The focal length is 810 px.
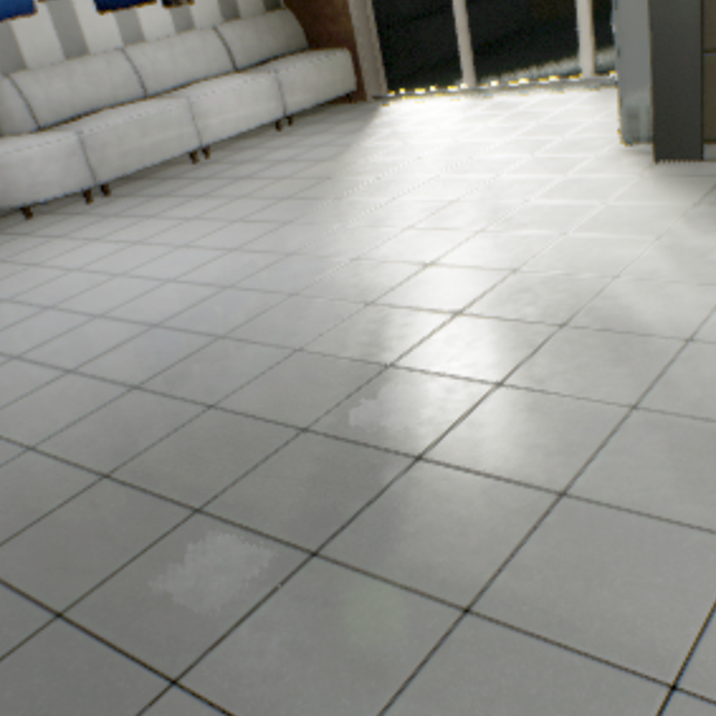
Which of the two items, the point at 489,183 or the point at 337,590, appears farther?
the point at 489,183

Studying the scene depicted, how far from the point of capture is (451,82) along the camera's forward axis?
901 cm

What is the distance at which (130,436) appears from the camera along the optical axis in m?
3.10

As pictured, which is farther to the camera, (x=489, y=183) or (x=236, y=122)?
(x=236, y=122)

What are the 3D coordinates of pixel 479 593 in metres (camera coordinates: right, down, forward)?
(0.30, 0.58, 1.94)

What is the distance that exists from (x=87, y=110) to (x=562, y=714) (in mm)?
7475

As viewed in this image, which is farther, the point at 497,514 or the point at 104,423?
the point at 104,423

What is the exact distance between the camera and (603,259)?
12.2ft

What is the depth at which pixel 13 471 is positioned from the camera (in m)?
3.04

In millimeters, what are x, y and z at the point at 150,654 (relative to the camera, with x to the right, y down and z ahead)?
(-509, 736, 1999)

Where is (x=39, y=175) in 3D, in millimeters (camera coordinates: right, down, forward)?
(-2630, -1494, 6994)

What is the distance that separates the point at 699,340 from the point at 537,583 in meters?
1.36

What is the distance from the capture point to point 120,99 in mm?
8025

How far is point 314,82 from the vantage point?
357 inches

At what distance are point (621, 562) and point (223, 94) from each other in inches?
285

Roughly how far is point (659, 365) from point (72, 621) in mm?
2008

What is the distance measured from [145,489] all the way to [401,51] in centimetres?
768

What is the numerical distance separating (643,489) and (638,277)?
60.8 inches

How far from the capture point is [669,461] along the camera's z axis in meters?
2.24

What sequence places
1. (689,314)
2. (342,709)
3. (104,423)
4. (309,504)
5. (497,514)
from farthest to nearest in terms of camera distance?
1. (104,423)
2. (689,314)
3. (309,504)
4. (497,514)
5. (342,709)

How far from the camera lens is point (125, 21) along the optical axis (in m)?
8.29

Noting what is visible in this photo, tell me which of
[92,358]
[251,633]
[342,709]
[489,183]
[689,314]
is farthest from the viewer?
[489,183]

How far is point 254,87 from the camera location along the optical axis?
8.45 metres
